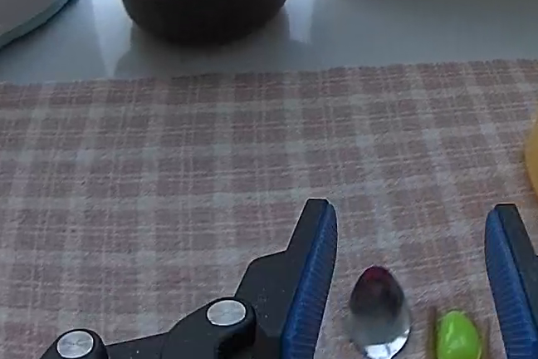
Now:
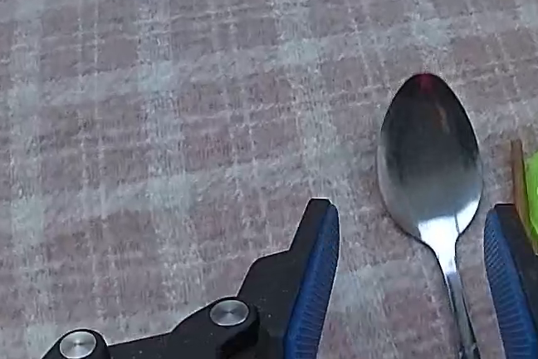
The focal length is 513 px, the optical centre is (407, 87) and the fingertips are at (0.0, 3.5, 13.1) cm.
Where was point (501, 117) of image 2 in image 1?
[427, 292]
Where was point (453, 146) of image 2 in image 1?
[391, 307]
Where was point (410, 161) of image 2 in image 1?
[366, 314]
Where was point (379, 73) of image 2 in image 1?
[355, 264]
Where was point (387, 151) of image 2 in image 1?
[353, 306]
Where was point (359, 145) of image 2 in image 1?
[340, 304]
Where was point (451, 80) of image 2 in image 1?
[397, 269]
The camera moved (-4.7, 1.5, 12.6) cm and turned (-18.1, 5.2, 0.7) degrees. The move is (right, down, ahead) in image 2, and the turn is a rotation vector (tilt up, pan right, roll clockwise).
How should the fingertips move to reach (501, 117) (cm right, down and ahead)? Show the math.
In image 1: (427, 292)
Lens distortion: noticeable, but triangulation still works here
With the camera's turn undone = (427, 292) rotated by (18.1, -5.2, -0.7) degrees = (382, 120)
Parallax in x = 382 - 501 = -119 px
Pixels from centre = 382 - 407 = -25 px
Depth = (focal length * move right - pixels from centre * move ahead) / parallax = (513 * (-4.7) - (-25) * 12.6) / (-119) = (-2411.1 - (-315)) / (-119) = -2096.1 / (-119) = 17.6 cm
Right of the camera = (x - centre x) * depth / focal length = (501 - 407) * 17.6 / 513 = 3.2 cm
Down from the camera = (y - centre y) * depth / focal length = (117 - 87) * 17.6 / 513 = 1.0 cm
Offset = (right, down, depth) - fingertips = (3.2, 1.0, 17.6) - (0.0, 3.5, 13.1) = (3.2, -2.5, 4.5) cm
If I closed now, would that point be between the fingertips? no
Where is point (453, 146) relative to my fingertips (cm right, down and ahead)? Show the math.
In image 1: (391, 307)
Lens distortion: noticeable, but triangulation still works here
With the camera's turn undone = (391, 307) rotated by (18.1, -5.2, -0.7) degrees = (348, 134)
Parallax in x = 348 - 453 = -105 px
Pixels from centre = 348 - 407 = -59 px
Depth = (focal length * move right - pixels from centre * move ahead) / parallax = (513 * (-4.7) - (-59) * 12.6) / (-105) = (-2411.1 - (-743.4)) / (-105) = -1667.7 / (-105) = 15.9 cm
Right of the camera = (x - centre x) * depth / focal length = (453 - 407) * 15.9 / 513 = 1.4 cm
Down from the camera = (y - centre y) * depth / focal length = (146 - 87) * 15.9 / 513 = 1.8 cm
Offset = (right, down, depth) - fingertips = (1.4, 1.8, 15.9) - (0.0, 3.5, 13.1) = (1.4, -1.7, 2.8) cm
If I closed now, would that point be between the fingertips? no
